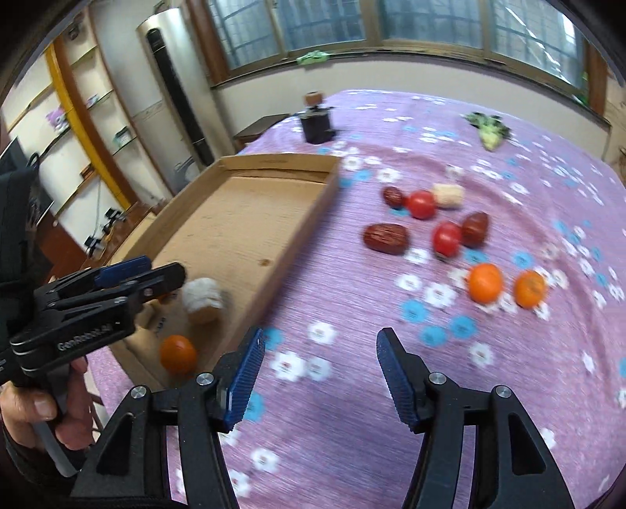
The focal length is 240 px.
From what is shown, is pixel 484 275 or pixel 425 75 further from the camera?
pixel 425 75

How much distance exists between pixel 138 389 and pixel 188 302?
0.132 meters

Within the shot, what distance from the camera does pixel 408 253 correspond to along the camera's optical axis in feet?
0.683

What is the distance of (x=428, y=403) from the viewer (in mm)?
65

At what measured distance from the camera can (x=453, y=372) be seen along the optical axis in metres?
0.140

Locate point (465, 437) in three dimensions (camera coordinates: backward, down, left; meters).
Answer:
(-0.109, 0.112, -0.098)

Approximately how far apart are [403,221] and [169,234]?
297 mm

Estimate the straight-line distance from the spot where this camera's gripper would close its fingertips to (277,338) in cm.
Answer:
6.7

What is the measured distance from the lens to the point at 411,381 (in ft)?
0.238

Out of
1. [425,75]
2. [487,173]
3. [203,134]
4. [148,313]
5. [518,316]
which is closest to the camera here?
[518,316]

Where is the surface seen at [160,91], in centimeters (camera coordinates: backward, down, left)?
(-113.7, -134.2, 120.1)

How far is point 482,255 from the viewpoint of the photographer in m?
0.188

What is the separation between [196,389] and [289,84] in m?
1.737

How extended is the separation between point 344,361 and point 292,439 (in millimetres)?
68

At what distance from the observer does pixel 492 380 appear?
0.126m

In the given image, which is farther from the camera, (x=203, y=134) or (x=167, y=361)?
(x=203, y=134)

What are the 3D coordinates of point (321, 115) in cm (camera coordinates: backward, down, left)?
(-34.1, -25.6, -0.4)

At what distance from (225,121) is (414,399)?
2.309 m

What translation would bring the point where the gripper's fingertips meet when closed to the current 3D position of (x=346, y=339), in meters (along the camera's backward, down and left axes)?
(-0.044, 0.015, -0.019)

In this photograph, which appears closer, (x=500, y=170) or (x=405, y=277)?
(x=405, y=277)

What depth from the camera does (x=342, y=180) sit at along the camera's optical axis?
0.295m

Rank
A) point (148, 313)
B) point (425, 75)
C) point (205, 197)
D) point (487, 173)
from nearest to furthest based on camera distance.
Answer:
point (148, 313) → point (487, 173) → point (205, 197) → point (425, 75)

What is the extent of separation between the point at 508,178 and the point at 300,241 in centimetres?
30.4

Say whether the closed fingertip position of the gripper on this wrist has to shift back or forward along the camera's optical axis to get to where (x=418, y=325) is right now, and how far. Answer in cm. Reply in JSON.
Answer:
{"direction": "forward", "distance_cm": 3.8}

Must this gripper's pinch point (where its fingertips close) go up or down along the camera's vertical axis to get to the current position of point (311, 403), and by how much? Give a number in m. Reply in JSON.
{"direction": "down", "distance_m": 0.056}

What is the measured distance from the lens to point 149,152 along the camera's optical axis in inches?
54.35

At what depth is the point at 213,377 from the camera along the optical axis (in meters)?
0.073
